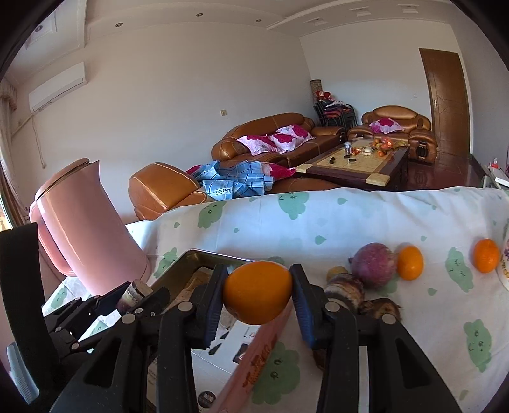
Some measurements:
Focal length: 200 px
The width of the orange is 37 mm.
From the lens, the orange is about 94 mm away.
